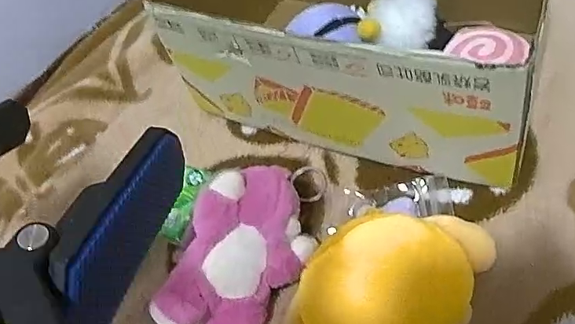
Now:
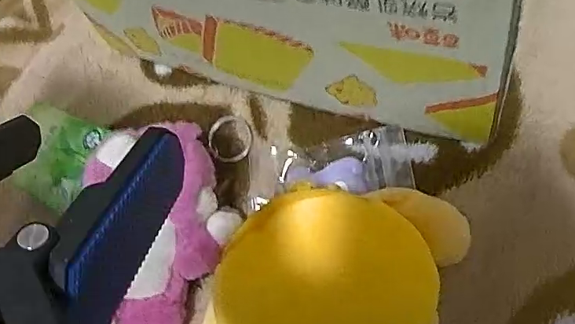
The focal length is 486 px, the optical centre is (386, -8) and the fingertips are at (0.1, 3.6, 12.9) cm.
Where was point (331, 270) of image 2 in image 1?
[390, 269]
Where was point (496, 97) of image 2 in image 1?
[517, 148]
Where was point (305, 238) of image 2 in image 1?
[367, 247]
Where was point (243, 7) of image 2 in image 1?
[336, 80]
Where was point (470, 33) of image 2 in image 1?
[499, 99]
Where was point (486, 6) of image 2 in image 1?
[509, 80]
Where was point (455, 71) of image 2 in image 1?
[487, 127]
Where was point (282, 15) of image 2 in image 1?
[366, 86]
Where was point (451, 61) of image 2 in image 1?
[485, 120]
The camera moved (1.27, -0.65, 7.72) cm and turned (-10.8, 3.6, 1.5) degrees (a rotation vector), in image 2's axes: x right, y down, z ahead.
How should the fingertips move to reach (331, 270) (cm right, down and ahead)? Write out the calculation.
Same point in image 1: (390, 269)
Lens distortion: large, but it mostly cancels out here
Corrected for the turn = (390, 269) rotated by (10.8, -3.6, -1.5) degrees = (366, 159)
Shift in y = 159 − 270 = -111 px
Pixels from centre = 159 − (-8) = 167 px
Depth = (focal length × move down − pixels from centre × move ahead) ÷ shift = (486 × (-0.65) − 167 × 7.72) ÷ (-111) = (-315.9 − 1289.24) ÷ (-111) = -1605.14 ÷ (-111) = 14.5 cm
Right of the camera ≈ -1.9 cm
Down from the camera ≈ 9.5 cm
Offset = (right, down, depth) − fingertips = (-1.9, 9.5, 14.5) − (0.1, 3.6, 12.9) = (-2.0, 5.9, 1.6) cm
Would closing now pinch that exact spot? no
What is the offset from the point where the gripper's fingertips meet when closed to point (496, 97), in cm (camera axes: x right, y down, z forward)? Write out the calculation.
Same point in image 1: (517, 148)
Lens distortion: too large to triangulate
Depth by eye ≈ 18.6 cm
Right of the camera ≈ 4.4 cm
Down from the camera ≈ 4.1 cm
Offset = (right, down, depth) − fingertips = (4.4, 4.1, 18.6) − (0.1, 3.6, 12.9) = (4.3, 0.5, 5.7) cm
Would closing now pinch that exact spot? no
